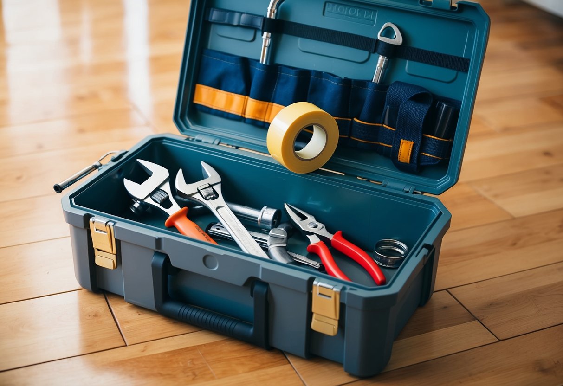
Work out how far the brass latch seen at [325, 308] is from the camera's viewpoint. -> 1.05 m
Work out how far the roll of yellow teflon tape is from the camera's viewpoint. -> 1.18 m
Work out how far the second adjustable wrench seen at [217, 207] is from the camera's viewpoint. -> 1.24 m
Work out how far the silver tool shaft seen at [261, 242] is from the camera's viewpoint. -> 1.21 m
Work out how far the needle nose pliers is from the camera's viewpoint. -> 1.20 m
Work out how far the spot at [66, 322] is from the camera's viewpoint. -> 1.15 m
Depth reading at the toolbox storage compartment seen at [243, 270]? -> 1.07 m
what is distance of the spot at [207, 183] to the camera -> 1.26 m
